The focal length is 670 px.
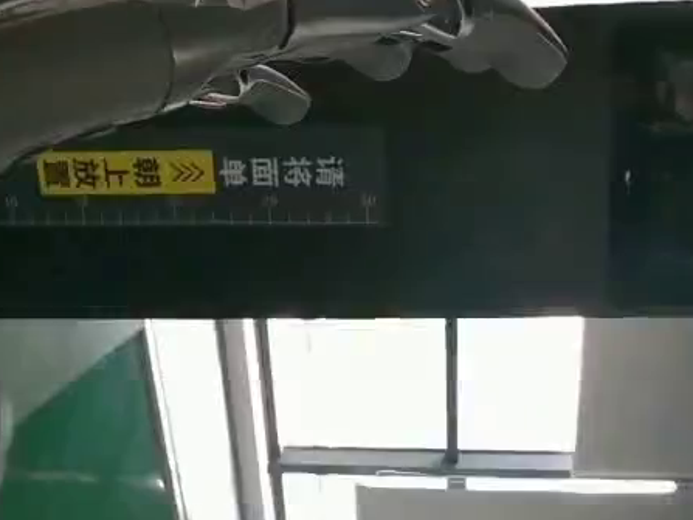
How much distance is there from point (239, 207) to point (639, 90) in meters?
0.201

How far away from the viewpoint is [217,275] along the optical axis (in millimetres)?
358

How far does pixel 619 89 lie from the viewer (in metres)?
0.291

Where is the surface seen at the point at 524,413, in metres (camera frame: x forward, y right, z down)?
(3.120, 0.848, 0.727)

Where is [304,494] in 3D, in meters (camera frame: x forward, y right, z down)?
(3.620, -0.216, 1.249)

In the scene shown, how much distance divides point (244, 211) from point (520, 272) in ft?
0.468

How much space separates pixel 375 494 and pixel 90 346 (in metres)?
2.910

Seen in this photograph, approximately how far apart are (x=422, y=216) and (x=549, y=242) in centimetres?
6.3

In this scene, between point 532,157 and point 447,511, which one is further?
point 447,511

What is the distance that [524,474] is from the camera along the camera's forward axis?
3162 millimetres

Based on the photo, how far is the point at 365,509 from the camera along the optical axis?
3456 millimetres

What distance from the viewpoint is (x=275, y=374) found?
345.0 centimetres

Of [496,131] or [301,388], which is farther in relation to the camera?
[301,388]

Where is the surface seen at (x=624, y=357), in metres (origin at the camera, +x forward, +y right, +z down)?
(2.636, 1.131, 0.398)

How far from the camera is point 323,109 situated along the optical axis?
32.1 cm

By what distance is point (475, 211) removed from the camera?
0.321 meters

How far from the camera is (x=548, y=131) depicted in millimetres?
303

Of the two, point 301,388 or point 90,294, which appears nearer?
point 90,294

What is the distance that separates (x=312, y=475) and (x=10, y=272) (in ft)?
11.087

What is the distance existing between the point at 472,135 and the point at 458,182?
2.3cm

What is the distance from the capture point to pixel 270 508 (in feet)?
12.348
